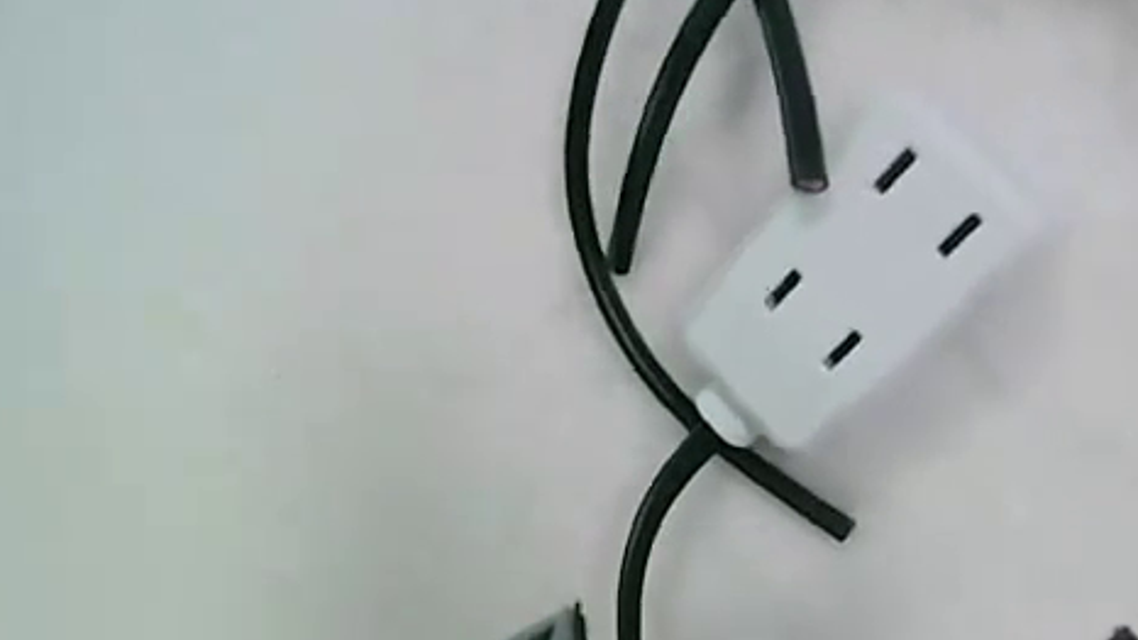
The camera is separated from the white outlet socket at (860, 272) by 16.0 centimetres.
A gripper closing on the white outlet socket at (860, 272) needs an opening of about 3.0 centimetres.
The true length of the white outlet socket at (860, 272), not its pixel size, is 5.2 centimetres.
